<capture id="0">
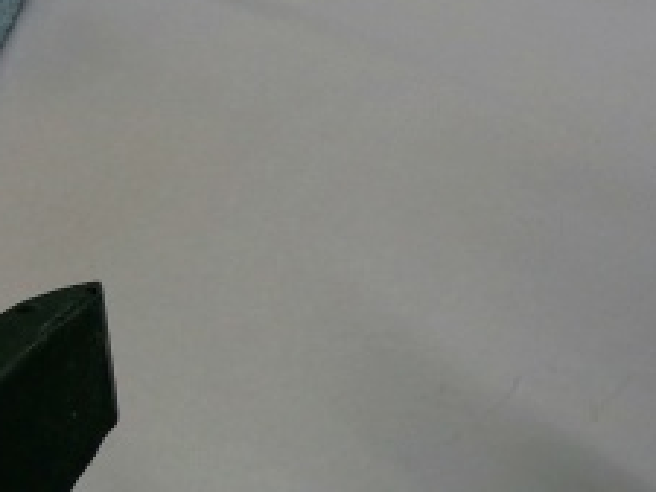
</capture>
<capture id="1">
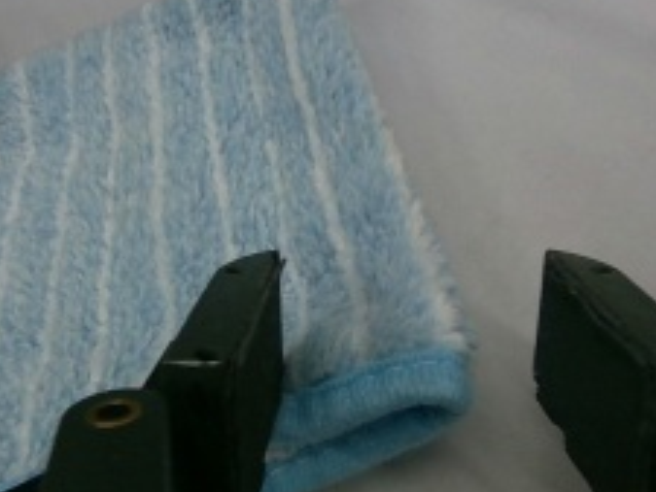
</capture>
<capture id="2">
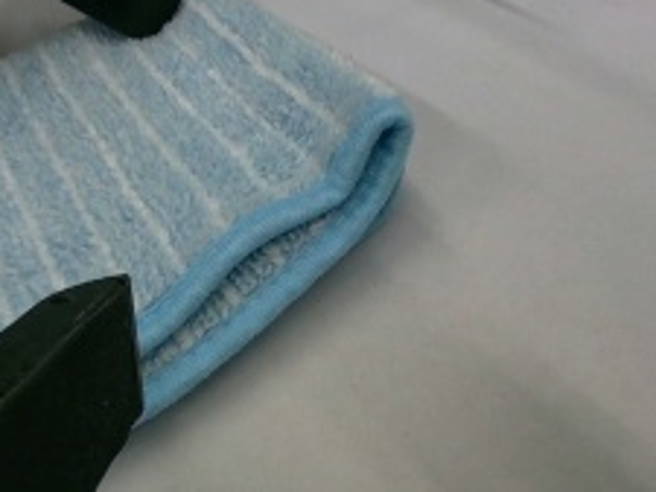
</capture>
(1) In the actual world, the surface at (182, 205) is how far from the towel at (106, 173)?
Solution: 3.1 cm.
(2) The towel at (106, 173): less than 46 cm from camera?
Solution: Yes.
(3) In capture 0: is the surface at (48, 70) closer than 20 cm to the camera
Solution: No.
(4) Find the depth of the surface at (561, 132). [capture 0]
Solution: 19.6 cm.
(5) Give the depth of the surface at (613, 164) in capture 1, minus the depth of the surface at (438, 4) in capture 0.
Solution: -11.9 cm.
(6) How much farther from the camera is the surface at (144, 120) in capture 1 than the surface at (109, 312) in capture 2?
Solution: 9.6 cm.
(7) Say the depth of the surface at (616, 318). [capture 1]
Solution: 7.4 cm.
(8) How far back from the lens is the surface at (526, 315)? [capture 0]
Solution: 15.8 cm.
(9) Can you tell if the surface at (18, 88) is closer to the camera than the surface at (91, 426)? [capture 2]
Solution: No.
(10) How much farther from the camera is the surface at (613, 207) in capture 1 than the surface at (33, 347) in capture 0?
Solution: 6.0 cm.
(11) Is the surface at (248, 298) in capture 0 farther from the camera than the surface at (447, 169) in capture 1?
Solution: Yes.
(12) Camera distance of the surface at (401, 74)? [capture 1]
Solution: 17.5 cm.
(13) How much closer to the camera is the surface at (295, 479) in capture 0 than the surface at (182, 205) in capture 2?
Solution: 2.4 cm.
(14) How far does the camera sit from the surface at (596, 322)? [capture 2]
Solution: 14.4 cm.
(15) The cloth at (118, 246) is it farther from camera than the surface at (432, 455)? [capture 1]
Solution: Yes.
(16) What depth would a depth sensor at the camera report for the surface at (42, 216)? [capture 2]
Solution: 18.2 cm.
